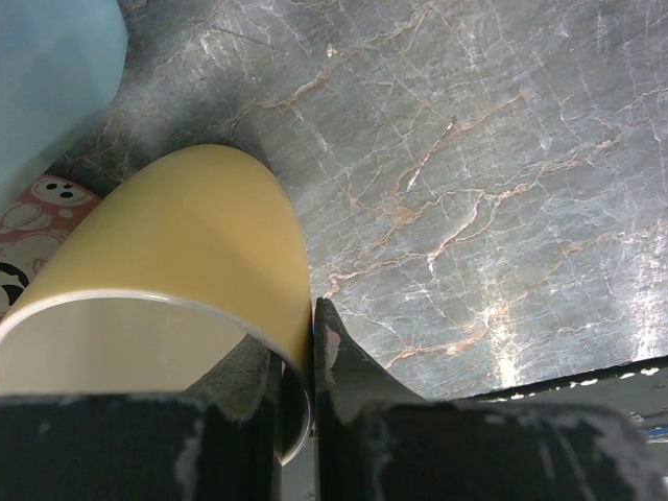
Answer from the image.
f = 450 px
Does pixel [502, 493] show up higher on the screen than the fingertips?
no
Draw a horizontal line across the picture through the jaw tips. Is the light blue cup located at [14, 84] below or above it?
above
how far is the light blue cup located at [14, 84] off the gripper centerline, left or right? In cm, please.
5.2 cm to the left
